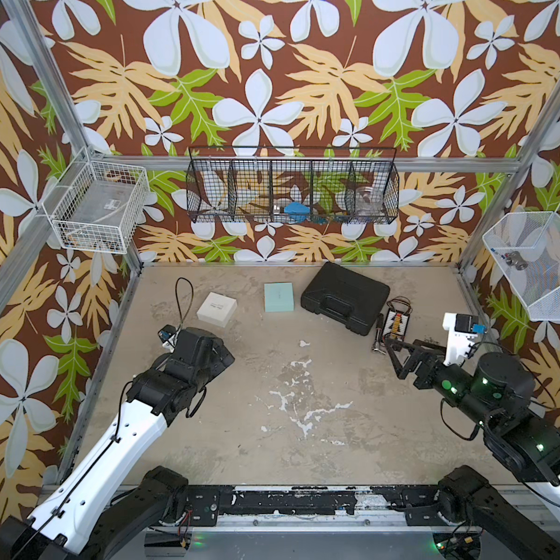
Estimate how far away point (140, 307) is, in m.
1.136
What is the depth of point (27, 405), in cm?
72.3
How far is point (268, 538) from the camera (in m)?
0.726
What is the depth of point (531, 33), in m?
0.735
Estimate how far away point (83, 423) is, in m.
0.925
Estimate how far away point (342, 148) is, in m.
0.936
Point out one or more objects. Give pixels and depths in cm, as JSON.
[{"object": "dark small object in basket", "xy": [514, 258], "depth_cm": 87.5}, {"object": "white wire basket", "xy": [98, 207], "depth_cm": 86.7}, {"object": "blue object in basket", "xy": [297, 212], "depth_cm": 95.6}, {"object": "black plastic tool case", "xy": [356, 300], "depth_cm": 106.4}, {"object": "black wire basket", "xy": [272, 184], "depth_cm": 99.0}]
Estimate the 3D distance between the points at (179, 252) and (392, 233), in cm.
75.4
